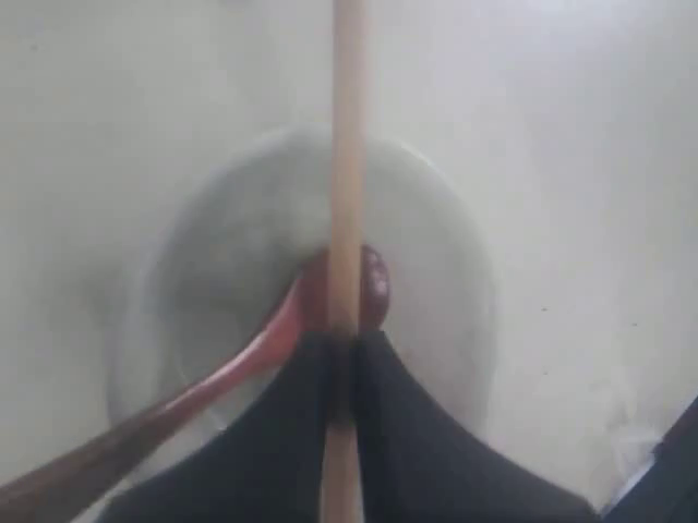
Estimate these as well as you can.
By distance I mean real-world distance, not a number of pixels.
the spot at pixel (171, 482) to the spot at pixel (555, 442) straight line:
27.0 cm.
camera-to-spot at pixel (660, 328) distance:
33.8 cm.
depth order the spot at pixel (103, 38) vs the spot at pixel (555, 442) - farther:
The spot at pixel (555, 442).
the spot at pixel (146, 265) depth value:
17.8 cm.
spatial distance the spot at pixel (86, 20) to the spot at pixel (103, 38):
0.7 cm.
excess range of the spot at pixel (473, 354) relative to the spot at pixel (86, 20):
8.1 cm.
